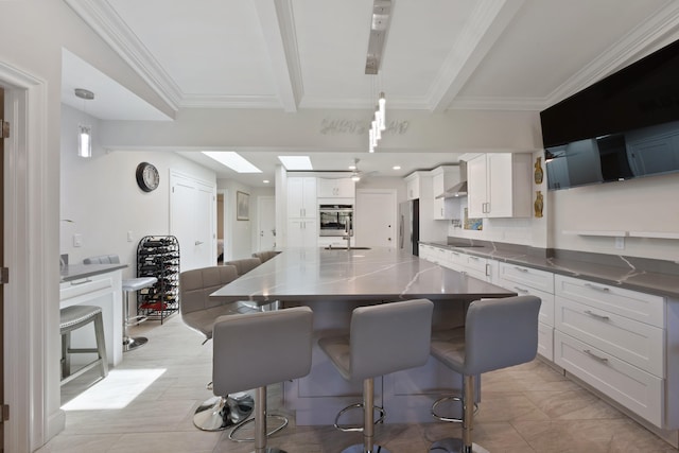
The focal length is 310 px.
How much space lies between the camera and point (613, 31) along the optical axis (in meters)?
2.08

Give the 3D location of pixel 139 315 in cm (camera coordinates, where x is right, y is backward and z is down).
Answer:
(-252, -387, 112)

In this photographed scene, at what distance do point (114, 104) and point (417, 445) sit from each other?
346cm

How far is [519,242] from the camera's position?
3.80 metres

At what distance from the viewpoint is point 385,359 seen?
128 centimetres

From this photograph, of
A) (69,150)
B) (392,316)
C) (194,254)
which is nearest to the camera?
(392,316)

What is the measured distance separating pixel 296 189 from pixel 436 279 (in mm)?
4939

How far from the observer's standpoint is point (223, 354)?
113 cm

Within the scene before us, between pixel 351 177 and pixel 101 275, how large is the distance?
15.0ft

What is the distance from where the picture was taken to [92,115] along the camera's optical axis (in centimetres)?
299

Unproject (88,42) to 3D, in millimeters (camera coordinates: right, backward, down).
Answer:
(-1604, -1962, -1173)

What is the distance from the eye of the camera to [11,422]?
62.8 inches

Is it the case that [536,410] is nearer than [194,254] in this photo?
Yes

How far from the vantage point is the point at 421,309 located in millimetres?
1302

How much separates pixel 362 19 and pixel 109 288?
2.85 meters

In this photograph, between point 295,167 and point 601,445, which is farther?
point 295,167

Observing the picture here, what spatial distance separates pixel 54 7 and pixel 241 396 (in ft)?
8.45

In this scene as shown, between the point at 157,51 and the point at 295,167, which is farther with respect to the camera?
the point at 295,167

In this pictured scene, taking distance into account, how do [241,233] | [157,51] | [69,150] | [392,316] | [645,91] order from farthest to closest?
[241,233]
[69,150]
[157,51]
[645,91]
[392,316]

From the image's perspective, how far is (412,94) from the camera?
308 cm

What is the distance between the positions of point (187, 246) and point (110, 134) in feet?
7.87

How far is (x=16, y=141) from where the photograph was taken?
1589 mm

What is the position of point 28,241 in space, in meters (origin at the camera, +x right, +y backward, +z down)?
(-1.62, -1.60, 0.08)
